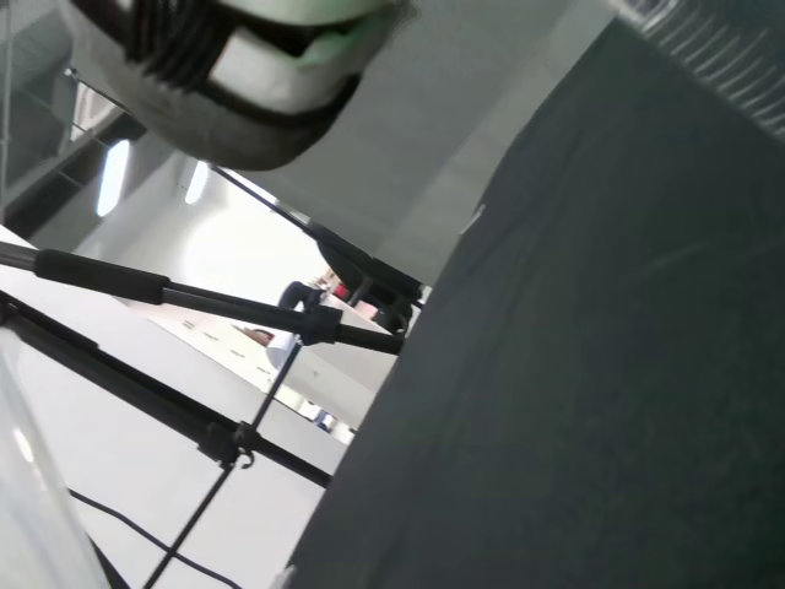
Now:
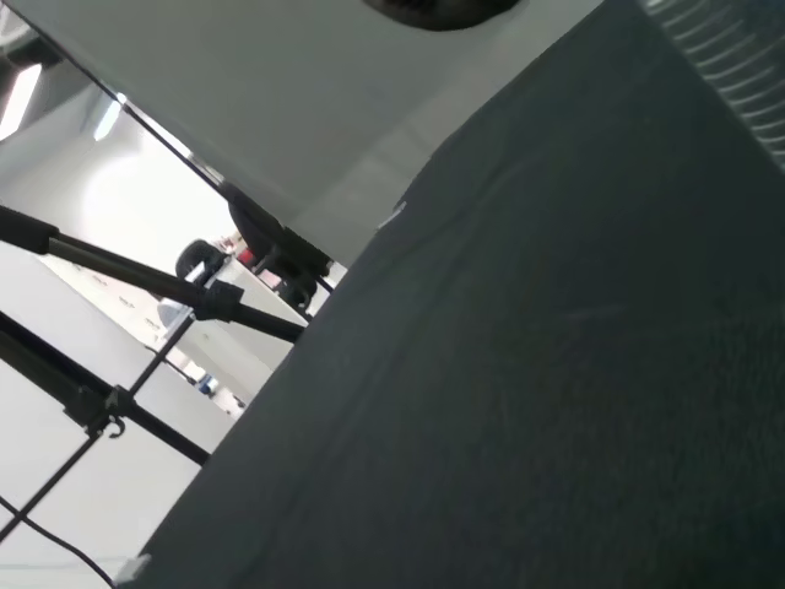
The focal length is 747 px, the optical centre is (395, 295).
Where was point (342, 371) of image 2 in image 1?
[447, 366]
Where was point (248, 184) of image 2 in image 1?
[331, 219]
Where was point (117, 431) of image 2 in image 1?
[247, 461]
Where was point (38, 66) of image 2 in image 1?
[125, 142]
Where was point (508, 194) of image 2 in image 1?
[582, 170]
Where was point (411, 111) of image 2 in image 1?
[478, 117]
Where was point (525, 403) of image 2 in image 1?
[622, 352]
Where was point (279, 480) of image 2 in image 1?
[403, 473]
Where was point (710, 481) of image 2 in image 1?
out of view
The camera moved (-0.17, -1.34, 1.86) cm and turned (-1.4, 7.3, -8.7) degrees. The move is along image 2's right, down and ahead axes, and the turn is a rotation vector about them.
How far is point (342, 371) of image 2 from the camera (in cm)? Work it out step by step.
Match in image 1: (447, 366)
Lens distortion: small
Corrected for the turn = (447, 366) rotated by (1.4, -7.3, 8.7) degrees = (342, 347)
Parallax in y = 347 - 371 = -24 px
Pixels from centre = 347 - 295 = 52 px
Depth = (focal length * move down - pixels from centre * move ahead) / parallax = (747 * (-1.34) - 52 * 1.86) / (-24) = (-1000.98 - 96.72) / (-24) = -1097.7 / (-24) = 45.7 cm
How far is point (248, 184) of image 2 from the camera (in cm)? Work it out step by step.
Match in image 1: (331, 219)
Lens distortion: small
Corrected for the turn = (331, 219) rotated by (1.4, -7.3, 8.7) degrees = (248, 183)
Parallax in y = 183 - 184 = -1 px, too small to triangulate
Depth ≈ 196.4 cm
